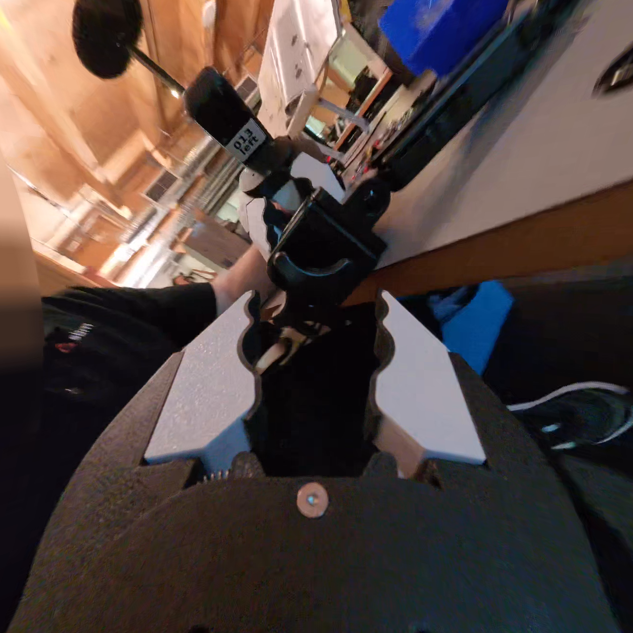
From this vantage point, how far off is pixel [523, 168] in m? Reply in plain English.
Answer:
It's about 0.11 m away.
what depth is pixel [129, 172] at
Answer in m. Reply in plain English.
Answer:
About 4.77 m from the camera.
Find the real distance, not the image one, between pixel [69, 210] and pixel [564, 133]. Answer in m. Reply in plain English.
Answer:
Just about 5.69 m.
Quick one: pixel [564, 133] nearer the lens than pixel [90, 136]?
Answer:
Yes
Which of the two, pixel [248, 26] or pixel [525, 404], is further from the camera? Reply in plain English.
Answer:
Pixel [248, 26] is further away.
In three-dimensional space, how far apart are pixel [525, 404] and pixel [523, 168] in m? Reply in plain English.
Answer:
Somewhere around 0.77 m.
